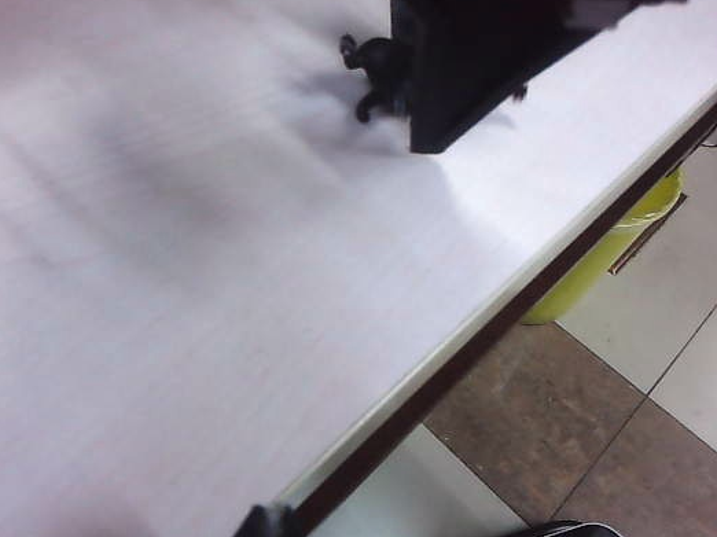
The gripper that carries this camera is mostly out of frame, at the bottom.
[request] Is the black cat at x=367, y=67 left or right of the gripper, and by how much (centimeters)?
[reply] right 2 cm
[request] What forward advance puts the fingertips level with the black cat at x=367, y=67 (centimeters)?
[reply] 15 cm
